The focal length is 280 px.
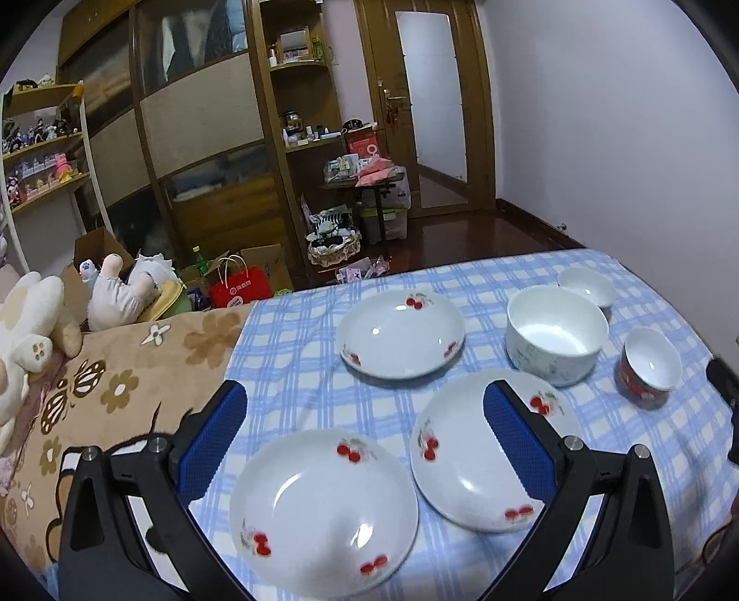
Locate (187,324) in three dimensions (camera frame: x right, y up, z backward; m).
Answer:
(-0.396, -0.051, -0.542)

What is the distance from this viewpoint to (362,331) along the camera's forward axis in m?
0.441

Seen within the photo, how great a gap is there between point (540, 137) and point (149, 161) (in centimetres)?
229.9

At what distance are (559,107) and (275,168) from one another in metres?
1.629

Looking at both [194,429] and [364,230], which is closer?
[194,429]

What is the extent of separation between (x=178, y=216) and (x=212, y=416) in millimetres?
1668

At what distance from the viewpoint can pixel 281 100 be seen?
1197mm

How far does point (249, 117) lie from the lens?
104.9cm

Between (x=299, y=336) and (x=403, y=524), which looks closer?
(x=403, y=524)

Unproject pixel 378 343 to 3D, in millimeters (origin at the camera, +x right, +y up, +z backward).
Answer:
(18, -62, -420)

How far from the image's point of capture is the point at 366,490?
0.243 meters

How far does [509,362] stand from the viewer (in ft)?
1.126

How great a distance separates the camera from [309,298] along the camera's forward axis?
55.7cm

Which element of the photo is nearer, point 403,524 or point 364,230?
point 403,524

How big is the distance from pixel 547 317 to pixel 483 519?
30.3cm

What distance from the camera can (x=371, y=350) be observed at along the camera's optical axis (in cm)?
41.1

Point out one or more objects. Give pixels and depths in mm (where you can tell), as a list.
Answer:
- blue checked cloth (296,361): 398 mm
- large white bowl (557,339): 354 mm
- brown flowered blanket (116,389)
- red-sided bowl (649,368)
- red bag (238,288): 1018 mm

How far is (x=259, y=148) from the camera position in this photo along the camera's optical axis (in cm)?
121.3
